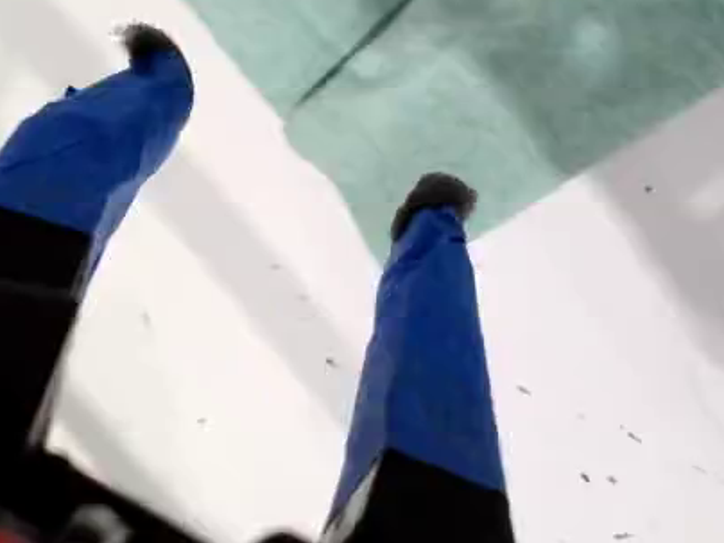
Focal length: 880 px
Question: Camera distance of pixel (287, 312)? Use millimetres. Roughly is fine.
Answer: 314

Question: Estimate how far pixel (258, 364) lies from pixel (694, 524) in the physical scene. Use millimetres. Roughly is fine.
Answer: 164

Question: distance pixel (629, 43) and pixel (336, 43)
Use millimetres. Roughly is fine.
Answer: 78

Question: If you measured straight from pixel (628, 456) to pixel (219, 330) with a ruler, what would you get? Use millimetres. Roughly is fine.
Answer: 155

Question: Checking: how far is pixel (694, 524) from my camera right now? Use millimetres. Roughly is fine.
Answer: 283

Question: What is the depth value of pixel (258, 364)? Use millimetres. Roughly is fine.
Answer: 339

